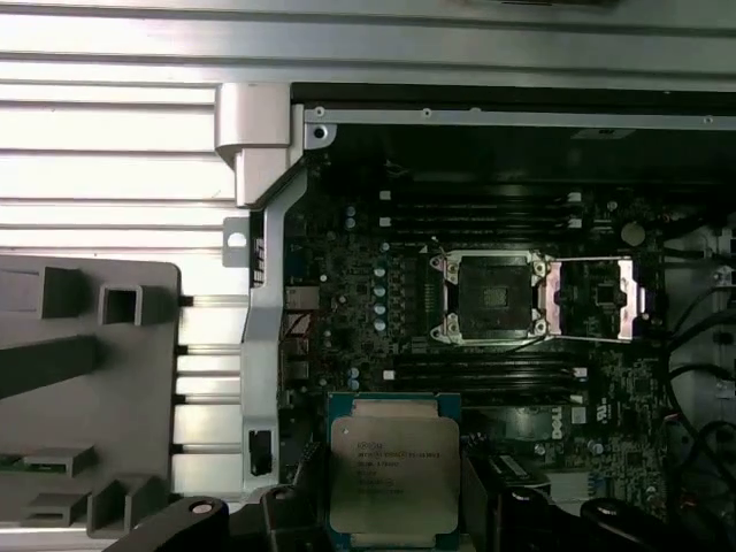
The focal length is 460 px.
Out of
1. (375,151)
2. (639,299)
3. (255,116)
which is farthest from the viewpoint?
(639,299)

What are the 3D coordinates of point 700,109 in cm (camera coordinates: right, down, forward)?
(16.2, -8.3, 21.8)

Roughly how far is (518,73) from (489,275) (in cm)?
17.6

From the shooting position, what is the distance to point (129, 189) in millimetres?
370

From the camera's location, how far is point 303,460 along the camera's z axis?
0.452 ft

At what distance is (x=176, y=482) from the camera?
0.37 m

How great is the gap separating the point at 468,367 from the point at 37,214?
36.9cm

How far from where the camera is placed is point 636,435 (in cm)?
36.5

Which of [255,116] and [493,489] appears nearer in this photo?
[493,489]

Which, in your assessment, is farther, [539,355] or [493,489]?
[539,355]

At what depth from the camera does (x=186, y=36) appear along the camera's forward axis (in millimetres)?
374

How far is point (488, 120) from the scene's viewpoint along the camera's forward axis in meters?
0.21

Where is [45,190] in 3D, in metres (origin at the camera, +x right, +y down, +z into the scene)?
(-0.262, -0.075, 0.367)

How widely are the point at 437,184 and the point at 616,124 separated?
15.9cm

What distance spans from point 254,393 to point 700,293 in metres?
0.38

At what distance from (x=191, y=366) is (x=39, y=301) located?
0.12 m

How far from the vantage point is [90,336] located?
36.0cm

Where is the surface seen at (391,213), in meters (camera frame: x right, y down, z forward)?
(0.019, -0.054, 0.356)

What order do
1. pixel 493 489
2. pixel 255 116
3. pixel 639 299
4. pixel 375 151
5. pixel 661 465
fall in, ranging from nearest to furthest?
pixel 493 489 → pixel 255 116 → pixel 375 151 → pixel 639 299 → pixel 661 465

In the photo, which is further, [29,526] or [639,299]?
[29,526]

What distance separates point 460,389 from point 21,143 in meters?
0.41

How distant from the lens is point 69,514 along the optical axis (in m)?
0.33

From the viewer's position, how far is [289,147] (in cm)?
21.0
